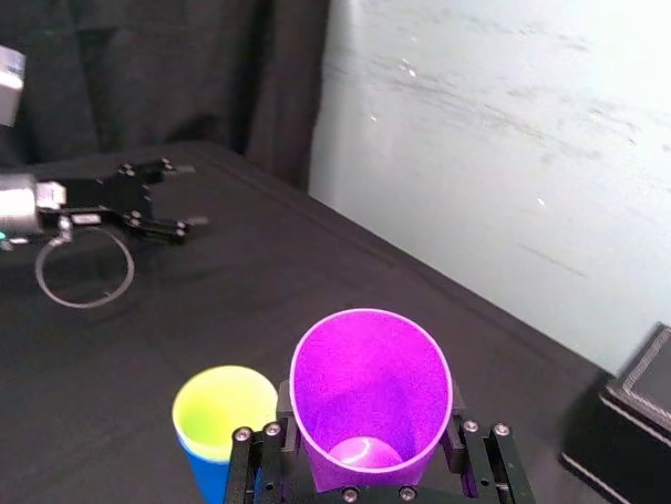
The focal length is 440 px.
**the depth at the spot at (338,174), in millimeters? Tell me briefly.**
About 1089 mm from the camera.

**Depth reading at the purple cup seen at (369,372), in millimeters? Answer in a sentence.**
It's about 185 mm away.

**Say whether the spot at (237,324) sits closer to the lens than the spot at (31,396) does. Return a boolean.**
False

